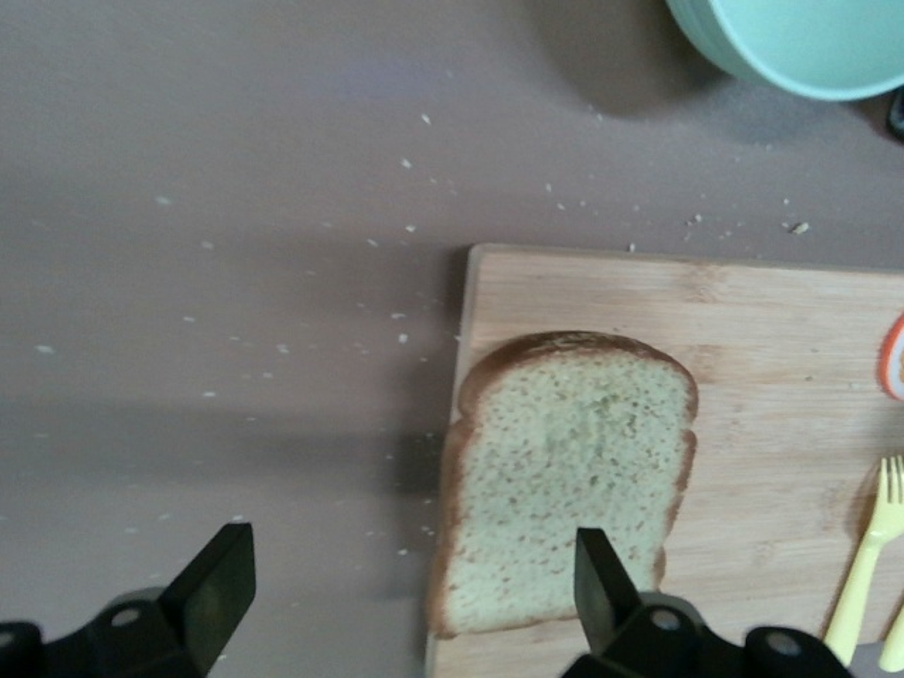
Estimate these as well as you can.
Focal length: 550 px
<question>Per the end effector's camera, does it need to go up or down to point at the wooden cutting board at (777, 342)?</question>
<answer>Up</answer>
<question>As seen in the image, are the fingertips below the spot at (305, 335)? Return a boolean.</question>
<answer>True</answer>
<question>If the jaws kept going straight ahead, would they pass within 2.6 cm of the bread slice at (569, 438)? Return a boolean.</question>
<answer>False</answer>
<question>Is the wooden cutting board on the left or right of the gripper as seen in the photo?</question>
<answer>Right</answer>
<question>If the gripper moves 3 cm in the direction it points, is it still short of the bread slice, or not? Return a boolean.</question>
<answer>True</answer>
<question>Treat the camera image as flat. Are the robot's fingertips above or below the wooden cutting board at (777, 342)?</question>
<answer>Below</answer>
